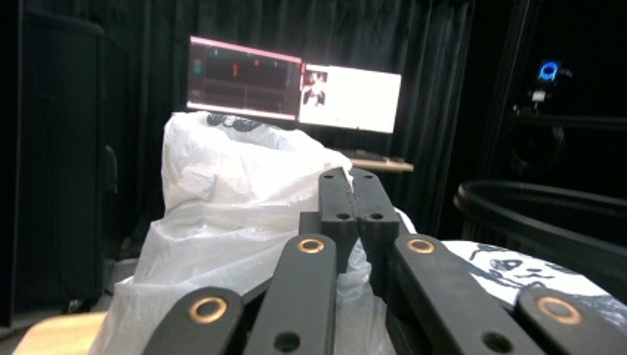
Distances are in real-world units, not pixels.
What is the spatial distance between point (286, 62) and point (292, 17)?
40.5 centimetres

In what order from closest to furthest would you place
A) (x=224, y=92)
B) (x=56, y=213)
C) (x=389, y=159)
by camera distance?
(x=56, y=213) < (x=224, y=92) < (x=389, y=159)

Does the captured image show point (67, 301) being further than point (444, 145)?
No

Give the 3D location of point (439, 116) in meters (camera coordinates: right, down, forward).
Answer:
(0.979, -0.487, 2.499)

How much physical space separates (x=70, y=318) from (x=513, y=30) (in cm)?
175.1

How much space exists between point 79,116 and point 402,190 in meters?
2.066

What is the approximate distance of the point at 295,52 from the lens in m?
2.039

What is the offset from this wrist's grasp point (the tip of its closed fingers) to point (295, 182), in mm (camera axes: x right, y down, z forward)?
(-18, -6, 20)

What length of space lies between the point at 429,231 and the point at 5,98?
2.660 meters

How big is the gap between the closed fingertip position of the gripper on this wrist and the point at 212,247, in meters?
0.049

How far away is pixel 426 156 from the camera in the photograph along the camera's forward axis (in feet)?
8.267

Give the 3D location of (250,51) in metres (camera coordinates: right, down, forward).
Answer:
(-0.345, -0.690, 1.732)

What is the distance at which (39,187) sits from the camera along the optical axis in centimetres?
118.6

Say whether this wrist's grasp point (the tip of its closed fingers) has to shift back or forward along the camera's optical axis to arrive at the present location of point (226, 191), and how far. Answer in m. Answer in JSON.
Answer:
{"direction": "forward", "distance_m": 0.025}

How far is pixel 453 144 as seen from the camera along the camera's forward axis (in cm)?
150.6

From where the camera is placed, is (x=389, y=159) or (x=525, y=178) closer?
(x=525, y=178)

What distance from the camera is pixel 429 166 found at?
8.382 ft

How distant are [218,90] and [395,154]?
1.352 metres

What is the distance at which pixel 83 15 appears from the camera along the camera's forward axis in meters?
1.663

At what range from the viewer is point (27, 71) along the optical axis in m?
1.110

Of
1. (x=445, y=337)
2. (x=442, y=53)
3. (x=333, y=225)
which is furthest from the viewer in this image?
(x=442, y=53)

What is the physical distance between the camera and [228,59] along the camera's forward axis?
1.699 m

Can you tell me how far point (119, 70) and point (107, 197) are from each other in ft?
1.911

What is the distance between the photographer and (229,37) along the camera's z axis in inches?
74.90

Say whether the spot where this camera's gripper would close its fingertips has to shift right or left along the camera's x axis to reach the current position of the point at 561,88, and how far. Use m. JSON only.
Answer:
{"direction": "right", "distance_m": 0.968}

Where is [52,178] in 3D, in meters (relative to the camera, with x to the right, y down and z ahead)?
(-0.985, -0.001, 1.197)

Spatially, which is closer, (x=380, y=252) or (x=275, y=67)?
(x=380, y=252)
